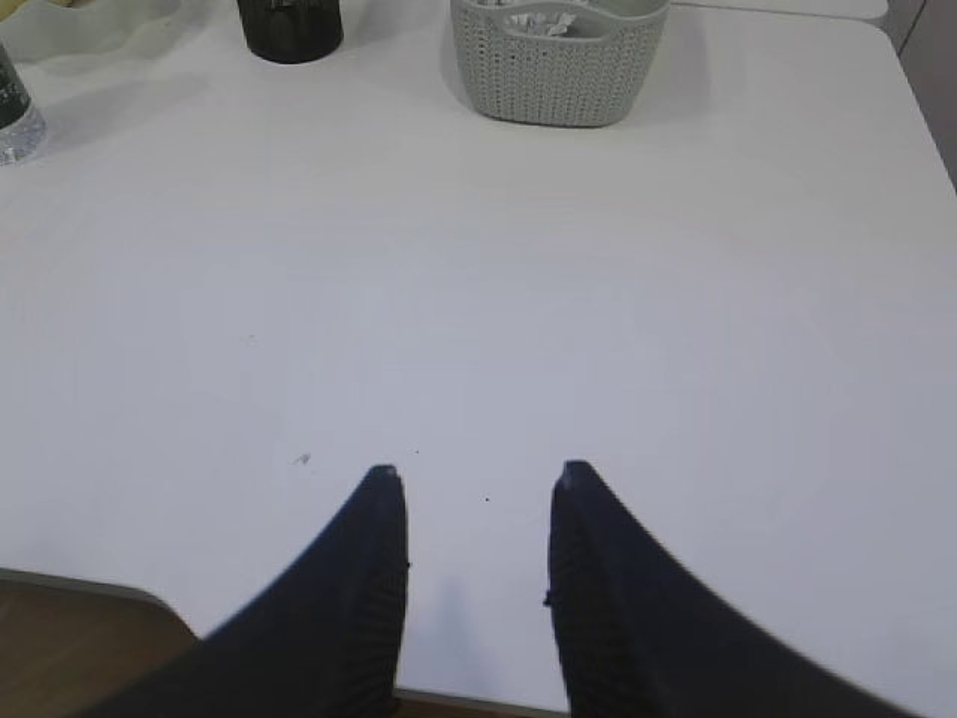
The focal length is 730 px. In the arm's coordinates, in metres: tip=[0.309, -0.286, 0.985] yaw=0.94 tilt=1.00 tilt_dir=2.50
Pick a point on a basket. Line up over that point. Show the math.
Basket: at (561, 68)
Spot straight below the gripper: (453, 677)
Offset right in the picture ≈ 0.071 m
Offset up in the picture ≈ 0.371 m
Picture right, in the arm's axes = (cos(yaw), sin(yaw)) = (cos(0.94), sin(0.94)) = (0.590, 0.808)
Picture up, in the arm's axes = (-sin(yaw), cos(yaw)) = (-0.808, 0.590)
Move = offset right * picture right + offset up * picture up = 0.071 * (0.590, 0.808) + 0.371 * (-0.808, 0.590) = (-0.258, 0.276) m
New position = tip + move = (0.309, -0.286) + (-0.258, 0.276) = (0.051, -0.010) m
Distance to move = sqrt((-0.258)^2 + 0.276^2) = 0.378 m
Lined up before moving (within 0.02 m)? 0.378 >= 0.02, so no
